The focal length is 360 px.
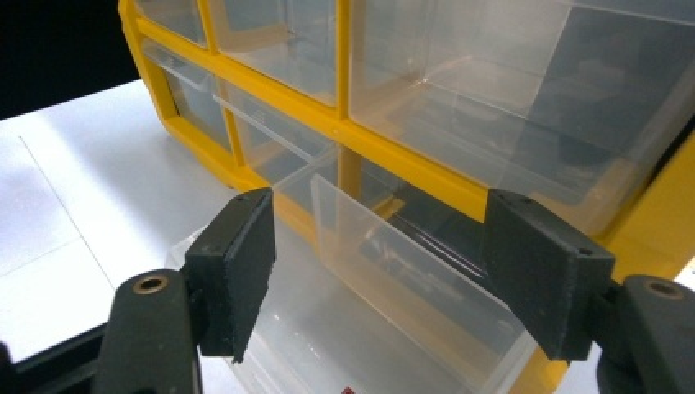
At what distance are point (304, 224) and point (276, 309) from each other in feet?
0.251

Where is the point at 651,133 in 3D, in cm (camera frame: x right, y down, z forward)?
(8.0, -1.7, 9.3)

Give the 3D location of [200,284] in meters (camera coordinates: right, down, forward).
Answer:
(-0.028, 0.017, 0.069)

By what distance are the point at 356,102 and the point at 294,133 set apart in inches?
2.16

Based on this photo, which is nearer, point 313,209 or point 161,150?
point 313,209

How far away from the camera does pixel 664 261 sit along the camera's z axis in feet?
0.328

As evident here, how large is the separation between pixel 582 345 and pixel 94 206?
0.349 metres

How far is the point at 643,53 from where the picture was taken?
0.287 feet

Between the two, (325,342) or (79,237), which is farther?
(79,237)

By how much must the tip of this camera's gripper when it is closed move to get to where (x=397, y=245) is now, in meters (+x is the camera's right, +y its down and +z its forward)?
(0.013, 0.015, 0.042)

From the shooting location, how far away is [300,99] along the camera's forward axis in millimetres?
191

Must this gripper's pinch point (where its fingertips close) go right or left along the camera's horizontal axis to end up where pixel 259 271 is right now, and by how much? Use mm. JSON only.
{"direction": "left", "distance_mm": 30}

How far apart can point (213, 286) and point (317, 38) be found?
0.432 ft

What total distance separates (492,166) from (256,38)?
0.145 metres

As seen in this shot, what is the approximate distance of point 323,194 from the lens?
177 millimetres

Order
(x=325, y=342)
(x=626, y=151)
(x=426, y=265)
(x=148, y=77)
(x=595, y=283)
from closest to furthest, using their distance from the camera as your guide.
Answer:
1. (x=595, y=283)
2. (x=626, y=151)
3. (x=426, y=265)
4. (x=325, y=342)
5. (x=148, y=77)

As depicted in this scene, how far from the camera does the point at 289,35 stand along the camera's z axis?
17.7 centimetres

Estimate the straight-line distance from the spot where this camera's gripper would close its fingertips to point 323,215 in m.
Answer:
0.078

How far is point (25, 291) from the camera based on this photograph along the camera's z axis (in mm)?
241

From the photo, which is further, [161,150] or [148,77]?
[161,150]

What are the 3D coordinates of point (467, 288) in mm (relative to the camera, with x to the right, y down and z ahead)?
(46, 34, 134)

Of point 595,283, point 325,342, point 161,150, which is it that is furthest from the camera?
point 161,150

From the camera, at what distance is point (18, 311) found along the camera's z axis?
0.755ft

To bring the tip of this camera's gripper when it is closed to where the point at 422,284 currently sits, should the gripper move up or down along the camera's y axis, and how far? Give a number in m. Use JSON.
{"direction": "down", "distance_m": 0.032}

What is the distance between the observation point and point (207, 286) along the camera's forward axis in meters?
0.069

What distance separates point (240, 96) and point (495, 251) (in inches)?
7.61

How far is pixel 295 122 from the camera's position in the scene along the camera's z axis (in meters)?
0.201
